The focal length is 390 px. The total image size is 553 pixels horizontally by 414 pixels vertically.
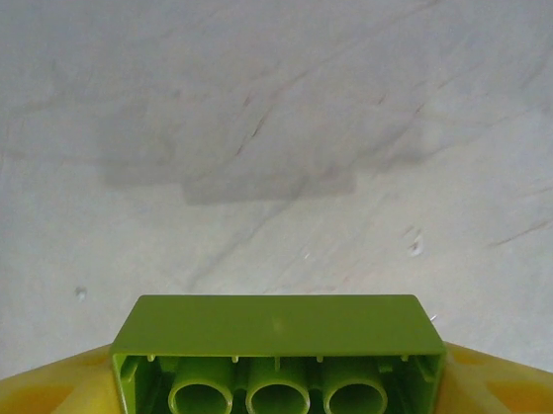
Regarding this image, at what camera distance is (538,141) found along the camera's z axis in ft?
0.507

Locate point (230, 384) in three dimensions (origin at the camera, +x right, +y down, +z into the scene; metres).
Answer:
(-0.009, 0.037, 0.079)

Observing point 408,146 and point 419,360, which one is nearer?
point 419,360

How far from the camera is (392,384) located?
87 millimetres

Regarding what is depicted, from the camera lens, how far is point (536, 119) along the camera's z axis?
0.153m

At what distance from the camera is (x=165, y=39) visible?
13.6 centimetres

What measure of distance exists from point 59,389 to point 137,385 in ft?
0.056

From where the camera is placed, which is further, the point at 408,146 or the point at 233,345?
the point at 408,146

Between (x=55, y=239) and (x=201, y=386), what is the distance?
0.317 feet

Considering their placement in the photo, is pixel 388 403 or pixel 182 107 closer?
pixel 388 403

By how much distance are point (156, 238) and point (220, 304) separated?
2.94 inches

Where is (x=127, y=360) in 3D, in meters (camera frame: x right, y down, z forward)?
(-0.031, 0.032, 0.079)

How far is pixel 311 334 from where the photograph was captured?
0.252 feet

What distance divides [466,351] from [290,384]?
1.50 inches

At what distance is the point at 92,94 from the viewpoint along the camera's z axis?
13.8cm

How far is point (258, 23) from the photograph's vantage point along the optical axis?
137 mm

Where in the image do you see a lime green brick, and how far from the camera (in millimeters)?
(275, 363), 76 millimeters

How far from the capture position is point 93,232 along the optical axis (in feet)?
0.486
